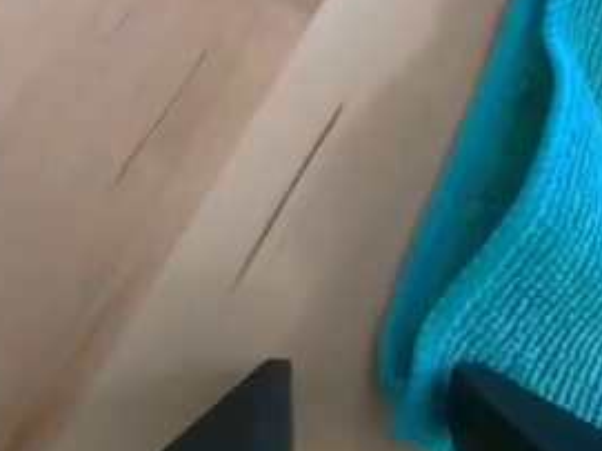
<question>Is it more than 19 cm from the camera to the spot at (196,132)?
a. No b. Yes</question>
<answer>a.</answer>
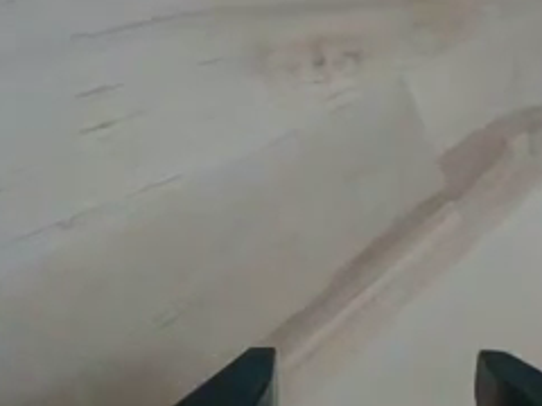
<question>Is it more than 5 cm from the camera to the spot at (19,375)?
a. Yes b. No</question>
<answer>a.</answer>
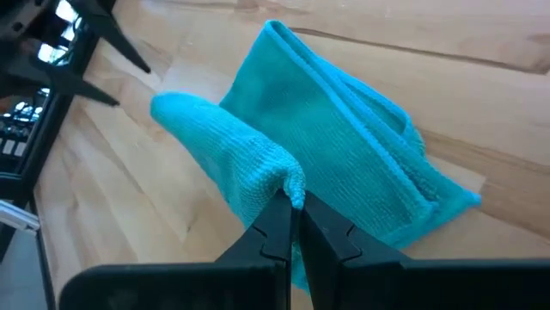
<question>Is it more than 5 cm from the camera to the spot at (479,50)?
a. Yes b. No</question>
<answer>a.</answer>
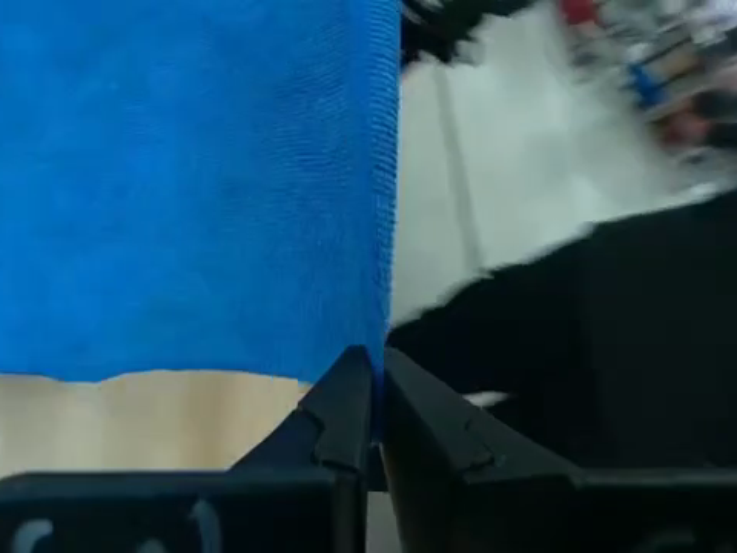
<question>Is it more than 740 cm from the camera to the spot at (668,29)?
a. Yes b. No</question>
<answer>b.</answer>
